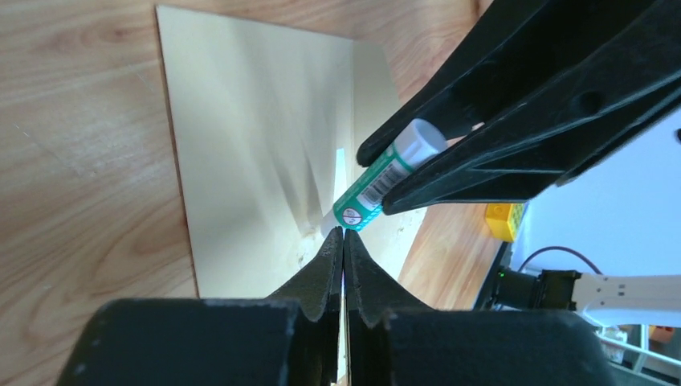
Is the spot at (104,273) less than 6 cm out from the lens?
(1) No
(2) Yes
(1)
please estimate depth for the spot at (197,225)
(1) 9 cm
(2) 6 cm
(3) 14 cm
(3)
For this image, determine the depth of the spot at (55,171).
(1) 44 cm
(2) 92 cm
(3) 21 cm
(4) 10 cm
(4)
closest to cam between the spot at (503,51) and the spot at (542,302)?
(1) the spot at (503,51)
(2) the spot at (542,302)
(1)
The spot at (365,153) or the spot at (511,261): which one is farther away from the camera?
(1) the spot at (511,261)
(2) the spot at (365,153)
(1)
